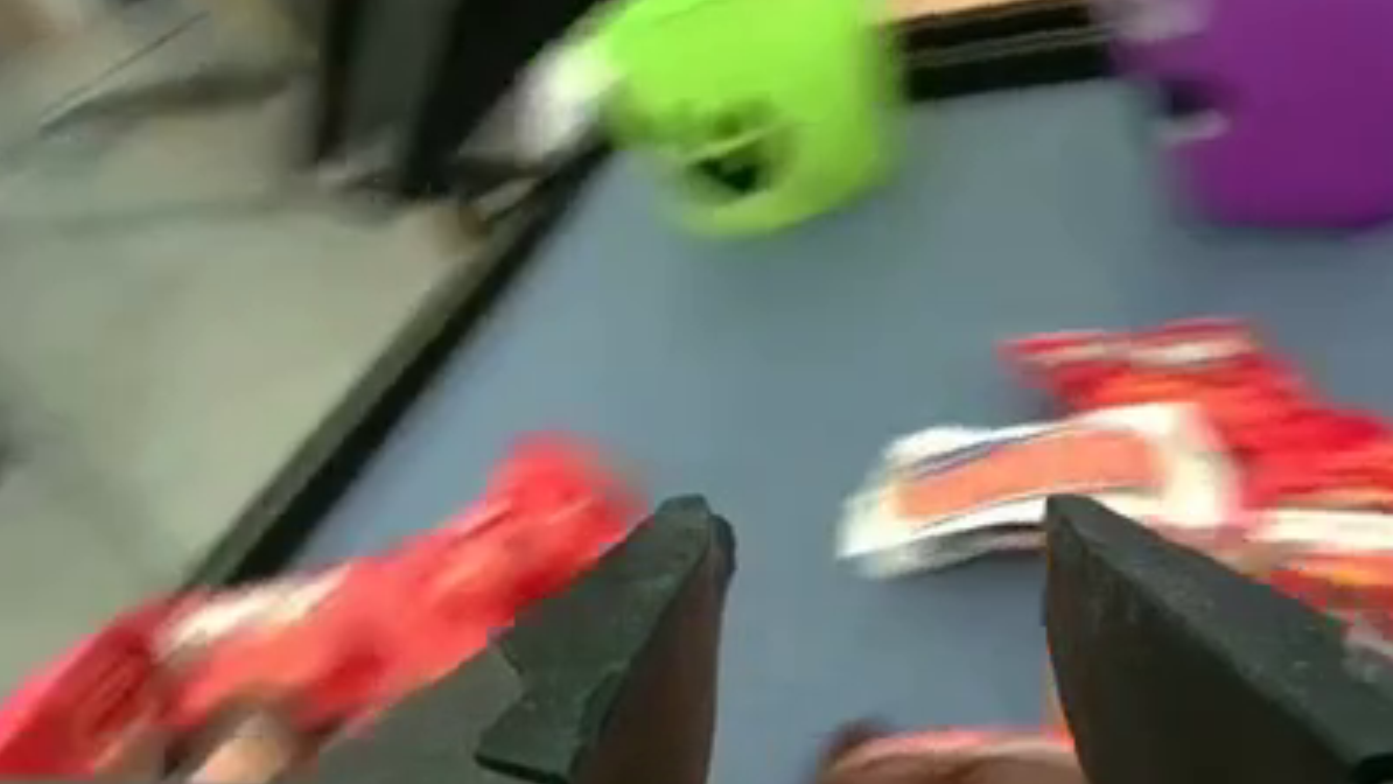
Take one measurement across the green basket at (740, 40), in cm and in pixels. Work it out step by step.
Physical size ≈ 12.4 cm
Edge pixels: (615, 70), (891, 58)
Size in the image = √((891 − 615)² + (70 − 58)²) = 276 px
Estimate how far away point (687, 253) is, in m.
0.521
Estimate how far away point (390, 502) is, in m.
0.426
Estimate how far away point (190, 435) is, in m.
2.324
